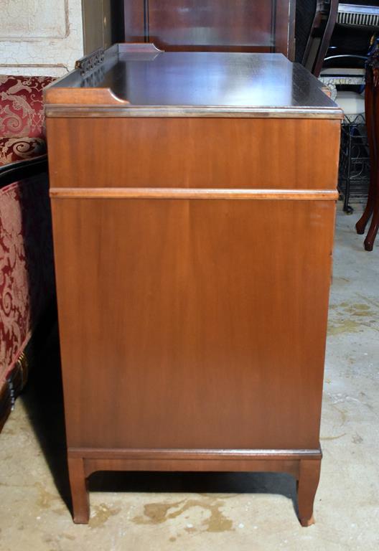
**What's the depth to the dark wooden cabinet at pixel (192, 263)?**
1.99 meters

